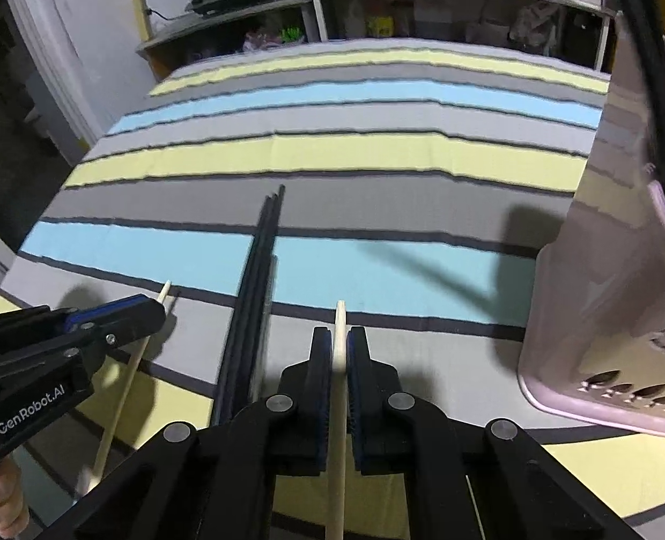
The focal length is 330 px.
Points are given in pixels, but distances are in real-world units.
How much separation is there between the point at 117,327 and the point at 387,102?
27.1 cm

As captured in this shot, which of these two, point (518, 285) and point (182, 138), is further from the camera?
point (182, 138)

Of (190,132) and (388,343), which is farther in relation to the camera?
(190,132)

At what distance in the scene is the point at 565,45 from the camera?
2.963 feet

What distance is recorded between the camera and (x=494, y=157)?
0.687 ft

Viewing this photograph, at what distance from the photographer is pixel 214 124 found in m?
0.300

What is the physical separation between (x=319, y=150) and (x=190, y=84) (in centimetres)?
30.6

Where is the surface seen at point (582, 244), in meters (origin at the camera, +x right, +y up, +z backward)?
(0.097, 0.009, -0.102)

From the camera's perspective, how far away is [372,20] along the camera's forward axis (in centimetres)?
105.0

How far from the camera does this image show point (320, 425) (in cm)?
7.5

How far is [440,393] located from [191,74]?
54.1 cm

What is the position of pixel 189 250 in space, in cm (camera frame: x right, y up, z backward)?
(-9.7, 1.2, -20.8)

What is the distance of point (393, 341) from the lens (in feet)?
0.499

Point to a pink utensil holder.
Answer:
(658, 302)

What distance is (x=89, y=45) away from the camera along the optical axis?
2.350 feet

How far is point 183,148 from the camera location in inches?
11.22

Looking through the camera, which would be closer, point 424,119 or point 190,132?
point 424,119

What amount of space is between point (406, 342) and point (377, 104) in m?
0.217
